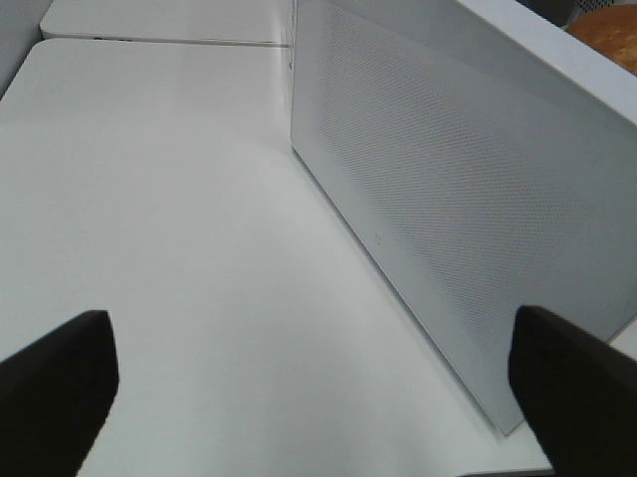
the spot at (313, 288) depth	42.2 centimeters
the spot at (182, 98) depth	59.4 centimeters
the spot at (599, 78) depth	21.7 centimeters
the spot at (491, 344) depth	32.7 centimeters
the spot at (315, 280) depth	42.7 centimeters
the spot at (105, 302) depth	40.4 centimeters
